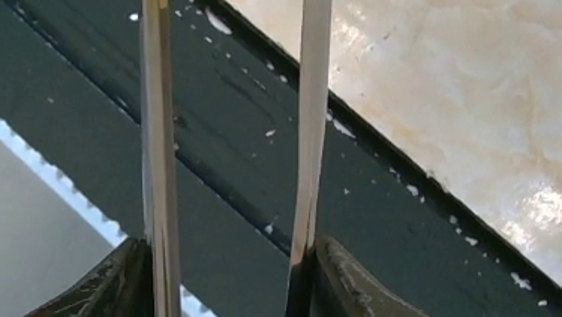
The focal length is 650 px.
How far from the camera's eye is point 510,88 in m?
0.236

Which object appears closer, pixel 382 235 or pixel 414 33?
pixel 414 33

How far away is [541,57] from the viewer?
229 millimetres

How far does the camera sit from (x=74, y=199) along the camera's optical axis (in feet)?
1.054

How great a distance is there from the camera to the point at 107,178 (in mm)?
309

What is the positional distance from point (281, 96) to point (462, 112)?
0.236 feet

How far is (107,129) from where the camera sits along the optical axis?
0.300 m

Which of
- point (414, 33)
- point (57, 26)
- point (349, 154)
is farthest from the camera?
point (57, 26)

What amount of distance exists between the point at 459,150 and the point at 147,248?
15.2cm

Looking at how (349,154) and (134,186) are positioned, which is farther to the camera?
(134,186)

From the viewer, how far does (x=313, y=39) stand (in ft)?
0.841

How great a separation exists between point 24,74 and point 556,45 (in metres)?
0.233

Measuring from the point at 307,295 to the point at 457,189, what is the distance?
130 millimetres

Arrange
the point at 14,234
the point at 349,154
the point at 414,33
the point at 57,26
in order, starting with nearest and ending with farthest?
1. the point at 414,33
2. the point at 349,154
3. the point at 57,26
4. the point at 14,234

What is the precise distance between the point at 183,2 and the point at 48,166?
115mm

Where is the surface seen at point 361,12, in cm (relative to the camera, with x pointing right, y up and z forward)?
(3.0, 5.5, 24.6)

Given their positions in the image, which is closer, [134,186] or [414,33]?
[414,33]

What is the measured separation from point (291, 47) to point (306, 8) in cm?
1.7

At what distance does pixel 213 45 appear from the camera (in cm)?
27.1

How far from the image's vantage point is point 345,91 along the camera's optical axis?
259mm

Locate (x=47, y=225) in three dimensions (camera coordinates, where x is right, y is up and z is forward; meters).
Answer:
(-0.123, -0.035, 0.333)

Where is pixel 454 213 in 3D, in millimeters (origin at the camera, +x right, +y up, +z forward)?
(68, -22, 260)

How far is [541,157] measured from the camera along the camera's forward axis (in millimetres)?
240
